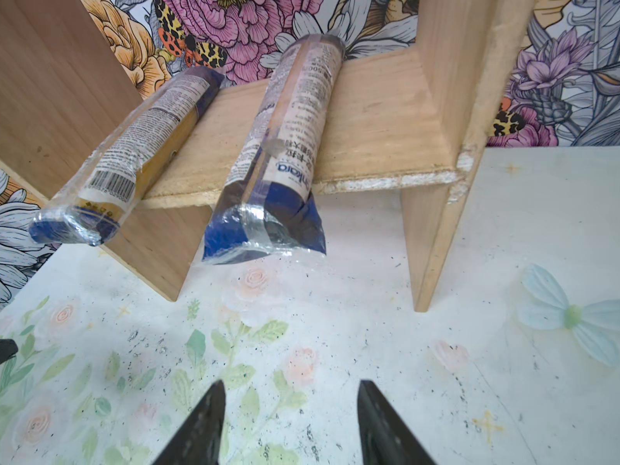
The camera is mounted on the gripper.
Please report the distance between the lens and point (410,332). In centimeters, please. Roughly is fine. 33 centimeters.
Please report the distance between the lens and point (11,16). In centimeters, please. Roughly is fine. 24 centimeters.
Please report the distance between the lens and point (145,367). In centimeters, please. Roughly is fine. 36 centimeters.
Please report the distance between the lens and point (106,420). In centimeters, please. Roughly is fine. 32 centimeters.
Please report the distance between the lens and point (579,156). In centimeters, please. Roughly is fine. 45 centimeters.
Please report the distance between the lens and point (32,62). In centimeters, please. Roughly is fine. 25 centimeters.
